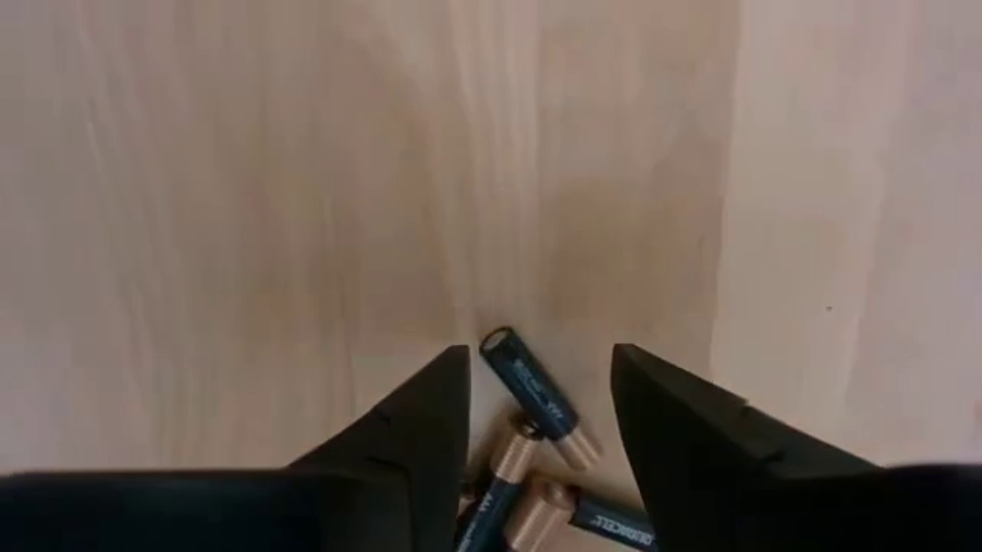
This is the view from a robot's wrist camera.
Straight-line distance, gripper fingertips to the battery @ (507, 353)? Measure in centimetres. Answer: 1.2 centimetres.
